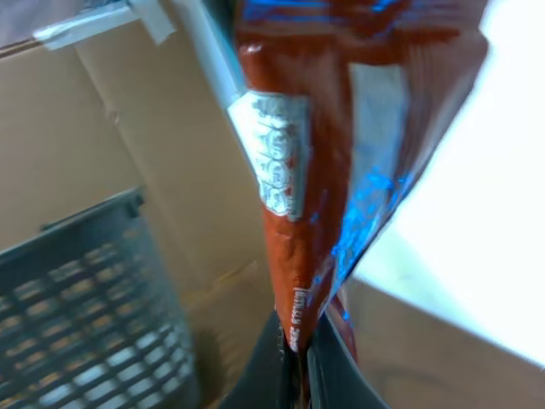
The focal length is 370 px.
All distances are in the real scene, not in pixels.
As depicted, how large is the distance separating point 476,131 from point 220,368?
0.453 metres

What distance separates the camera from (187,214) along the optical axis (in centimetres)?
81.5

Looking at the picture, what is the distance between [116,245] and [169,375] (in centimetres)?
17.0

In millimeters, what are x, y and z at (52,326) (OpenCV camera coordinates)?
(-224, 125, 385)

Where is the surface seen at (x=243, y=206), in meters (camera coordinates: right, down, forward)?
(-0.065, 0.004, 0.853)

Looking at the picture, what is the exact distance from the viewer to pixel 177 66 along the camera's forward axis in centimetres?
78.7

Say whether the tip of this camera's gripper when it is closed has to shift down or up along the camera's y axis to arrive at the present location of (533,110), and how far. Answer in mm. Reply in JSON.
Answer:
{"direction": "up", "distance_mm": 93}

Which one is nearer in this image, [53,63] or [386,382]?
[386,382]

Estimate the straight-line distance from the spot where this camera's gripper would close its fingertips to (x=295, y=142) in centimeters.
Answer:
5.5

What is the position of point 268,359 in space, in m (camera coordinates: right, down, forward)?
(-0.001, 0.028, 0.068)

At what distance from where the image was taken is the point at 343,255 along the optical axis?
7.5cm

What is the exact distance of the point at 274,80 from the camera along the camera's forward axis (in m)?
0.060

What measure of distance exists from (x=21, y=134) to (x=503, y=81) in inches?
31.08

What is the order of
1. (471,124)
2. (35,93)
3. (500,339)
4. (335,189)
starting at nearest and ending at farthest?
(335,189) → (471,124) → (500,339) → (35,93)

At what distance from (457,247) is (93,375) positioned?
40.4 centimetres

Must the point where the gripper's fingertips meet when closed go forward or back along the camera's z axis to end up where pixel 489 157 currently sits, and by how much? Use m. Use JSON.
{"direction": "forward", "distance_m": 0.173}

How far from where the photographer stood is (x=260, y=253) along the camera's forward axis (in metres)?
0.875

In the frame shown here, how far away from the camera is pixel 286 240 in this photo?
7.0 centimetres

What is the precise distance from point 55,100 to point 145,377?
567mm

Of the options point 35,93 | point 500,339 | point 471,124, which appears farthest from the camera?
point 35,93

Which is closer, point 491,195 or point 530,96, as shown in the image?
point 530,96

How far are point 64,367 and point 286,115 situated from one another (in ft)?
1.447

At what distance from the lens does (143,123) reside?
77.5 cm

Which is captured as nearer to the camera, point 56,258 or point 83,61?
point 56,258

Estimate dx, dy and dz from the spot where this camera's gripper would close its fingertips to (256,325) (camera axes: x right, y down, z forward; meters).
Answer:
(-0.030, 0.163, 0.509)

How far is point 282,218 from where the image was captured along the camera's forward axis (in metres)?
0.068

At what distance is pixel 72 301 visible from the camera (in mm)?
388
